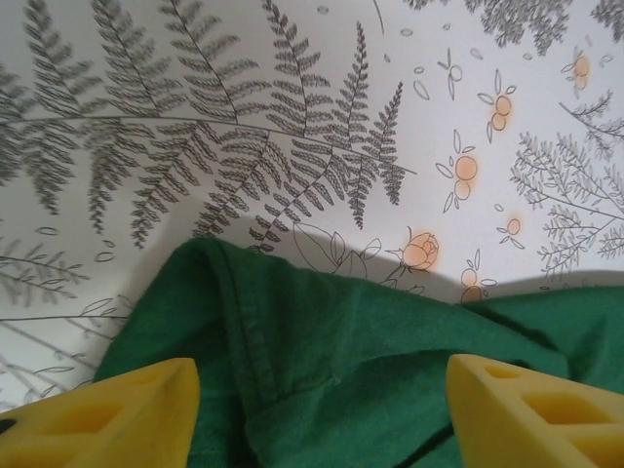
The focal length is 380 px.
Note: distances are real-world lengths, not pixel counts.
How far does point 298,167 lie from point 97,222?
69mm

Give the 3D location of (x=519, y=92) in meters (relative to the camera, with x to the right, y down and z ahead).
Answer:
(0.098, -0.069, 0.181)

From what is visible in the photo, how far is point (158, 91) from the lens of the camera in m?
0.119

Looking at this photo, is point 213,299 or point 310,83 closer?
point 213,299

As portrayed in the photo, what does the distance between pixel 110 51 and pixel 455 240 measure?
151 millimetres

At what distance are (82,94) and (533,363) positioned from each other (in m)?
0.213

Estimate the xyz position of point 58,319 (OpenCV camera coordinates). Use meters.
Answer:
(-0.078, 0.026, 0.114)

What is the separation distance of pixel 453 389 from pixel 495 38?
0.159 metres

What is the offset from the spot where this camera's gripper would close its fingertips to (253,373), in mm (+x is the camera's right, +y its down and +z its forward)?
(-18, 3, 7)

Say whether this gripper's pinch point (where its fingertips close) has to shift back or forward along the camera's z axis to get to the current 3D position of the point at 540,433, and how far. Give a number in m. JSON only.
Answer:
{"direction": "back", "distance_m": 0.035}

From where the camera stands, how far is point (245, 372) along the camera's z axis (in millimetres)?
100

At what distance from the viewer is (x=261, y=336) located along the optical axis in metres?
0.106

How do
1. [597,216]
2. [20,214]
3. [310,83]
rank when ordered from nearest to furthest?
1. [20,214]
2. [310,83]
3. [597,216]

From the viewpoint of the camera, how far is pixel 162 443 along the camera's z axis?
76mm

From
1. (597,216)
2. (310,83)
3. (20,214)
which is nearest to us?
(20,214)

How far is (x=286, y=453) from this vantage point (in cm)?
9.8

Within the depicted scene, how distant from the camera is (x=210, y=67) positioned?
12.4 cm

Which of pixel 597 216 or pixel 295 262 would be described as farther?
pixel 597 216

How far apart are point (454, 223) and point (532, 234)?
0.053 metres

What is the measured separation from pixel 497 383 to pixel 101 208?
116mm

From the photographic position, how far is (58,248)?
0.112 meters

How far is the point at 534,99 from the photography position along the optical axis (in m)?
0.186

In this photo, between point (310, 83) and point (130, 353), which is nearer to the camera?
point (130, 353)

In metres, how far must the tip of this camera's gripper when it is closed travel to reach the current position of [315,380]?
0.015

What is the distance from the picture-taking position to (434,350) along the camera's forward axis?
0.147 meters

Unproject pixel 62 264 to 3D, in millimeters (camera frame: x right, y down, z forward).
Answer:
(-76, 9, 113)

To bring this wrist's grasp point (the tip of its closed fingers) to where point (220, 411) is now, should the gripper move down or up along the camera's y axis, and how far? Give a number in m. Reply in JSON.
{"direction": "down", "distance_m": 0.023}
